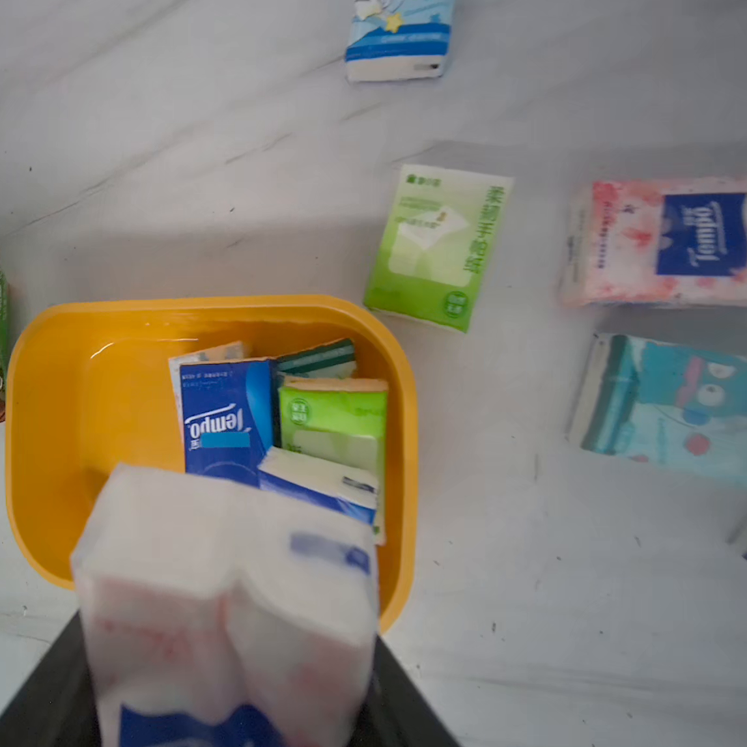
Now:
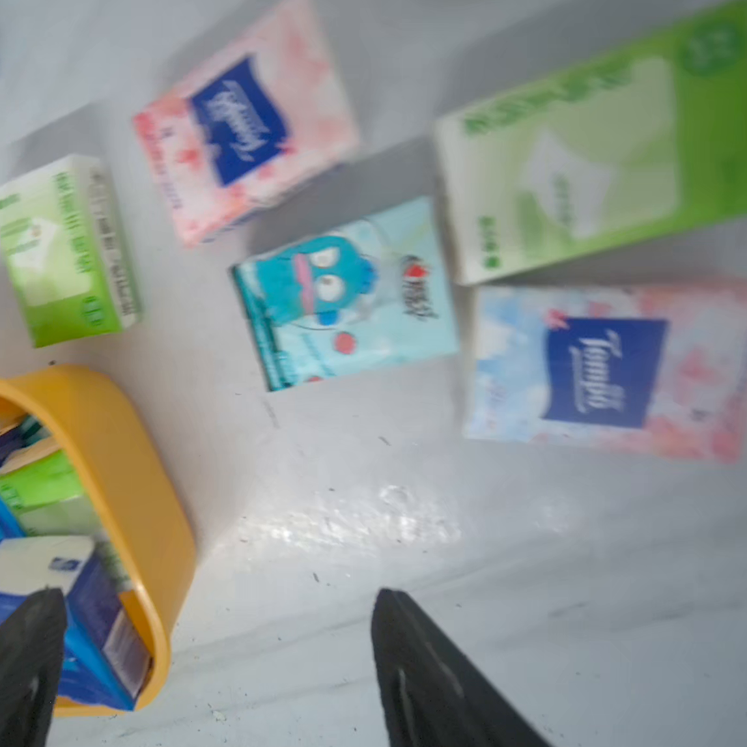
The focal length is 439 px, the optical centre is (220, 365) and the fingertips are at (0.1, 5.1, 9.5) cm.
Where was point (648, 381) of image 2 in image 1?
out of view
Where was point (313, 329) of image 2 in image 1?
[674, 420]
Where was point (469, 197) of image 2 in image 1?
out of view
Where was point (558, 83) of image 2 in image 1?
out of view
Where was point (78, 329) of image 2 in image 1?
[426, 311]
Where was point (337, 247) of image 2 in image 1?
[738, 368]
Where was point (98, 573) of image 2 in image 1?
[374, 509]
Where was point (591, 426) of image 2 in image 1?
out of view
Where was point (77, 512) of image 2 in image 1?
[359, 450]
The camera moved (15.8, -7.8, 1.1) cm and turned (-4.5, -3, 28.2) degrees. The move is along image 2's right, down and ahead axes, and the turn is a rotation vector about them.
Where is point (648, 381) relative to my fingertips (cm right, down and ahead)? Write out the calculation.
Same point in image 1: out of view, so can't triangulate
Estimated depth ≈ 14.6 cm
Right of the camera = (x − centre x) × depth / focal length = (648 − 220) × 14.6 / 439 = 14.2 cm
Down from the camera = (y − centre y) × depth / focal length = (381 − 365) × 14.6 / 439 = 0.5 cm
Offset = (right, down, depth) − fingertips = (14.2, 0.5, 14.6) − (0.1, 5.1, 9.5) = (14.1, -4.6, 5.1) cm
Would closing now pinch that exact spot? no
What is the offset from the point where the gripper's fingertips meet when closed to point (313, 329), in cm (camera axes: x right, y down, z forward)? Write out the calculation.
Same point in image 1: (674, 420)
Lens distortion: small
With the camera's turn undone = (674, 420) rotated by (4.5, 3, -28.2) degrees = (691, 147)
Shift in x = 691 − 313 = 378 px
Pixels from centre = 691 − 220 = 471 px
Depth = (focal length × move right − pixels from centre × move ahead) / shift = (439 × 15.8 − 471 × 1.1) / 378 = (6936.2 − 518.1) / 378 = 6418.1 / 378 = 17.0 cm
Right of the camera = (x − centre x) × depth / focal length = (313 − 220) × 17.0 / 439 = 3.6 cm
Down from the camera = (y − centre y) × depth / focal length = (329 − 365) × 17.0 / 439 = -1.4 cm
Offset = (right, down, depth) − fingertips = (3.6, -1.4, 17.0) − (0.1, 5.1, 9.5) = (3.5, -6.5, 7.5) cm
Would closing now pinch that exact spot? no
